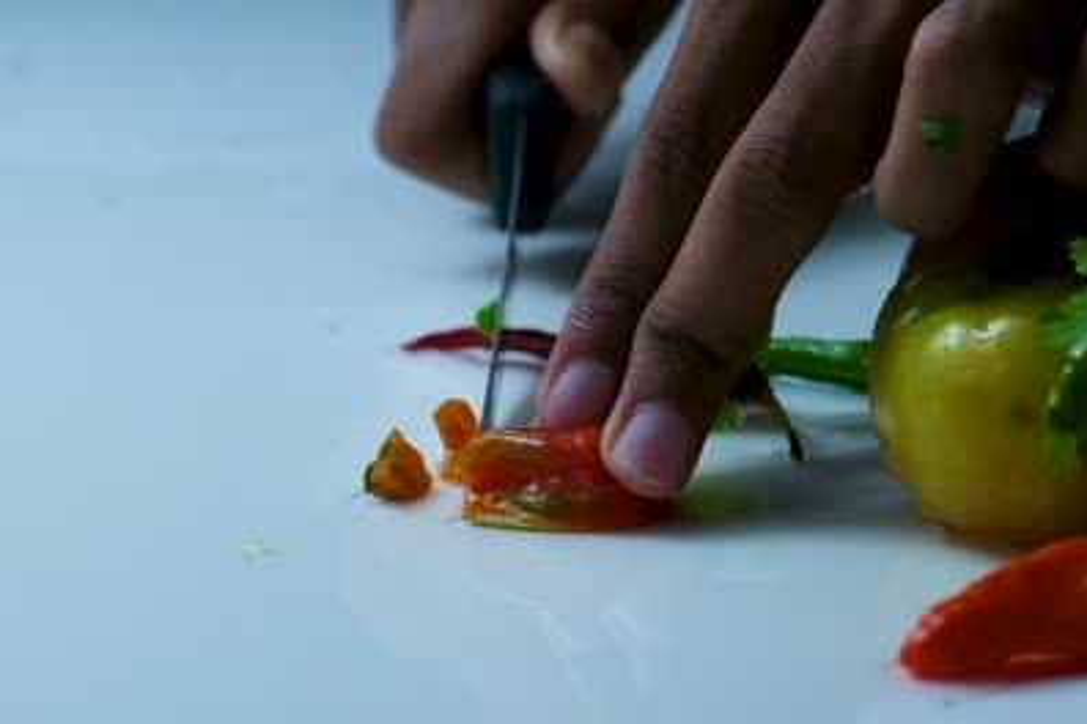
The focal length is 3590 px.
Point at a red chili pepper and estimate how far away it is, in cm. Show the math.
Pixel: (536, 478)
Opposite edges: (443, 442), (660, 514)
Apparent size = √((660 − 443)² + (514 − 442)²) = 229 px
True size ≈ 3.9 cm
Depth = focal length × true size / apparent size = 3590 × 3.9 / 229 = 61.1 cm
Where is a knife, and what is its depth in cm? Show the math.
Pixel: (517, 174)
Opposite edges: (492, 426), (528, 50)
Apparent size = √((528 − 492)² + (426 − 50)²) = 378 px
True size ≈ 8.7 cm
Depth = focal length × true size / apparent size = 3590 × 8.7 / 378 = 82.6 cm
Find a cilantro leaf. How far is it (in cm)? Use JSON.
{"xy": [1085, 344], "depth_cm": 55.8}
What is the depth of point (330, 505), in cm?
62.0
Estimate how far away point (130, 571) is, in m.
0.591
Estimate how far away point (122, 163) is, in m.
0.907
